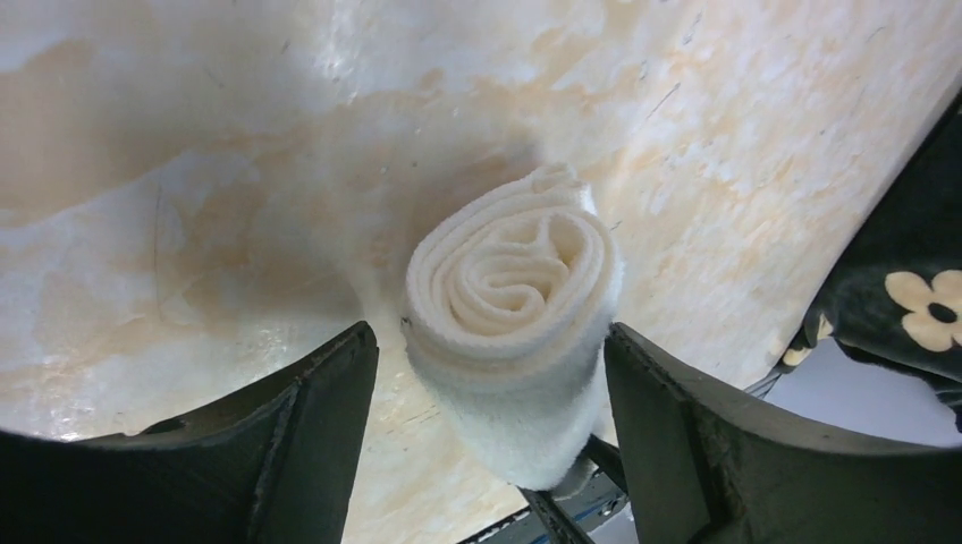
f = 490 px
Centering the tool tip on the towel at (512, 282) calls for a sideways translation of 6mm right.
